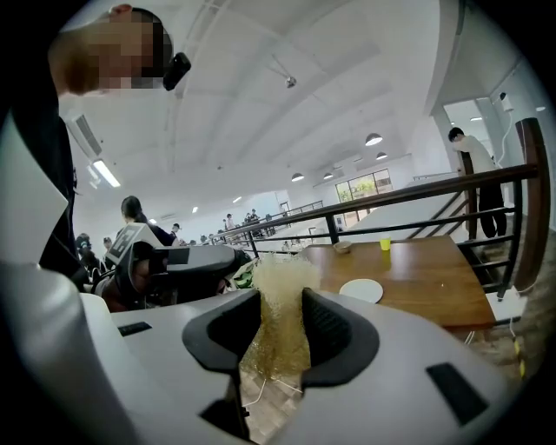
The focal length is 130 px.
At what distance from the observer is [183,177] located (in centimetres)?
372.1

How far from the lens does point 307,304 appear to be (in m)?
0.098

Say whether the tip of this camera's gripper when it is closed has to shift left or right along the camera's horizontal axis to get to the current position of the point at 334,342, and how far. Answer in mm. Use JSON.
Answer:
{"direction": "right", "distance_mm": 39}

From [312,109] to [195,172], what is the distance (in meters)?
4.145

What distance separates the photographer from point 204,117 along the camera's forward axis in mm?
2236

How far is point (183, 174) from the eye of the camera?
3691 millimetres

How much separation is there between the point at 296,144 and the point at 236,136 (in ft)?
7.488

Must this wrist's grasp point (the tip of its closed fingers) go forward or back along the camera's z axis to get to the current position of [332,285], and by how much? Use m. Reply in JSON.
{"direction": "forward", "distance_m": 0.406}

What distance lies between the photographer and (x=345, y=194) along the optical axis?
623.9cm

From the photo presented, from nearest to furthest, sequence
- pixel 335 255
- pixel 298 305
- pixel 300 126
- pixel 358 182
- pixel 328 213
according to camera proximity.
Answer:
pixel 298 305
pixel 335 255
pixel 328 213
pixel 300 126
pixel 358 182

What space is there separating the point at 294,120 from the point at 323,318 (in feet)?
14.541

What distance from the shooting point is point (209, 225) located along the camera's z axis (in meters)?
4.822

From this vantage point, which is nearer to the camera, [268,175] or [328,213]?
[328,213]

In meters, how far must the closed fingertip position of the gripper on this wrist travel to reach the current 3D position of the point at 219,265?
0.058

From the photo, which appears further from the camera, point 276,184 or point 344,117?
point 276,184

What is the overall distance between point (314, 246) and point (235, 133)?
3.743 metres

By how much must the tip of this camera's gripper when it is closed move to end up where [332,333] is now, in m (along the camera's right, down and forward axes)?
(0.039, 0.014, -0.043)

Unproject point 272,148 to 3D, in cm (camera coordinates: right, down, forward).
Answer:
(-24.8, -273.8, 437.5)

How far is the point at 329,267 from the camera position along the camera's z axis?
26.32 inches

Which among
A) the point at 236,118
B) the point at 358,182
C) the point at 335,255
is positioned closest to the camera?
the point at 335,255

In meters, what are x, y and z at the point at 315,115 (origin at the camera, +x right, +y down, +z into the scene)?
(1.066, -3.170, 3.125)

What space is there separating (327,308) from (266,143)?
15.983 ft

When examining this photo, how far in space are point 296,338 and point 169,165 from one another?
486.0 cm

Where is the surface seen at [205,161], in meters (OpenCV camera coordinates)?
(-2.457, -2.088, 3.814)

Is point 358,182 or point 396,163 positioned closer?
point 396,163

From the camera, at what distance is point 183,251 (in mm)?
117

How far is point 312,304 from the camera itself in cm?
9.1
